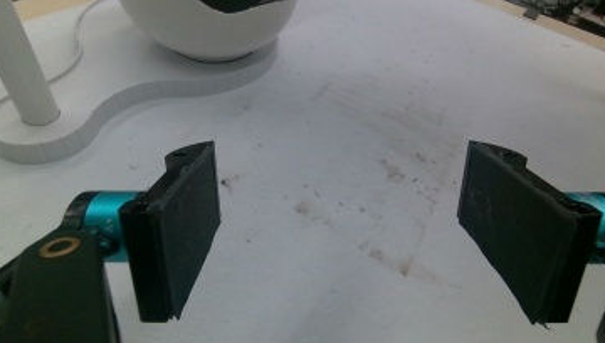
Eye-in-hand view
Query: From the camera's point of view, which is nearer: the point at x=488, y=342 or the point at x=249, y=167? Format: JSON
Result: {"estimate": "point at x=488, y=342"}
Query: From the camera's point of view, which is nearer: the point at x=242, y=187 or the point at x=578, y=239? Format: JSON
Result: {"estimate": "point at x=578, y=239"}
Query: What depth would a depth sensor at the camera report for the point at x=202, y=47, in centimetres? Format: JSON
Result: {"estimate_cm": 25.9}
